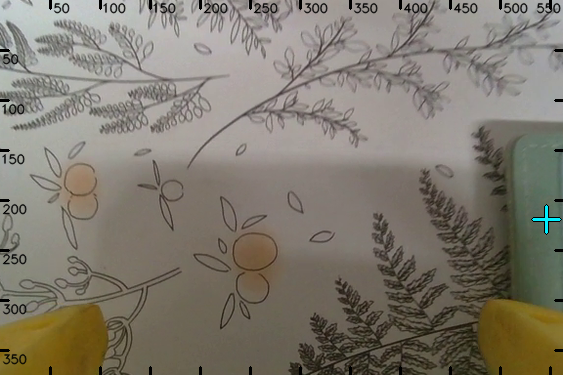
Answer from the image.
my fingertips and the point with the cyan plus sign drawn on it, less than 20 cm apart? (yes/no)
yes
